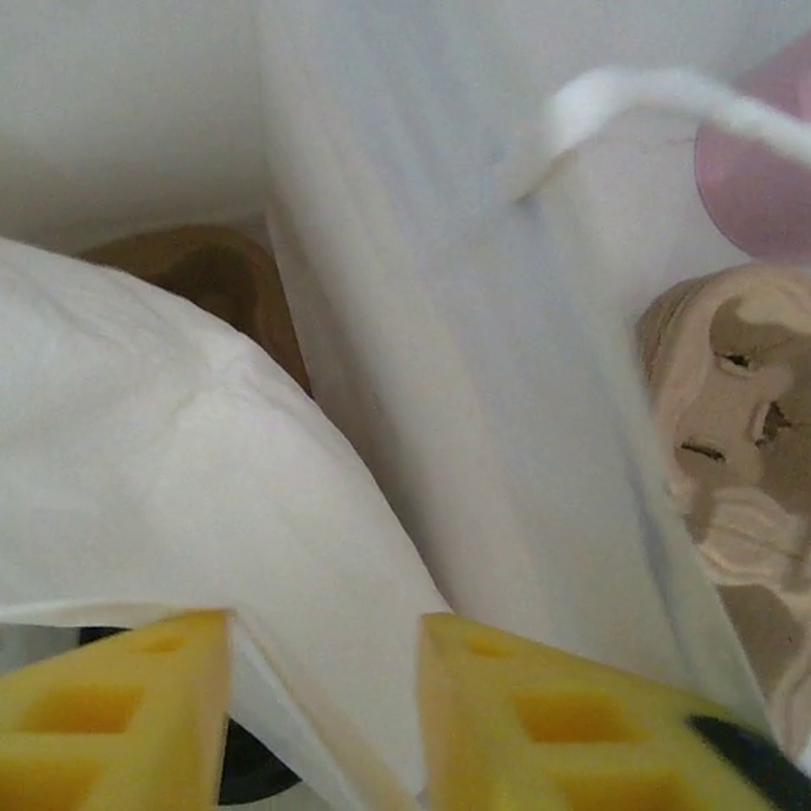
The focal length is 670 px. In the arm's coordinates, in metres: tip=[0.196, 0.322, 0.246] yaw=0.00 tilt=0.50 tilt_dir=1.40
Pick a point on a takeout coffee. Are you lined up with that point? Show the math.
Takeout coffee: at (242, 776)
Where the gripper would land: (279, 487)
Gap right in the picture ≈ -0.014 m
Gap up in the picture ≈ -0.068 m
Picture right, in the arm's axes = (cos(yaw), sin(yaw)) = (cos(0.00), sin(0.00)) = (1.000, 0.000)
Picture up, in the arm's axes = (-sin(yaw), cos(yaw)) = (0.000, 1.000)
Move = gap right × picture right + gap up × picture up = -0.014 × (1.000, 0.000) + (-0.068) × (0.000, 1.000) = (-0.014, -0.068) m
Goal = tip + move = (0.196, 0.322) + (-0.014, -0.068) = (0.182, 0.254) m
Length of the move = √((-0.014)² + (-0.068)²) = 0.069 m
Lined up (within 0.02 m)? 0.069 ≥ 0.02, so no
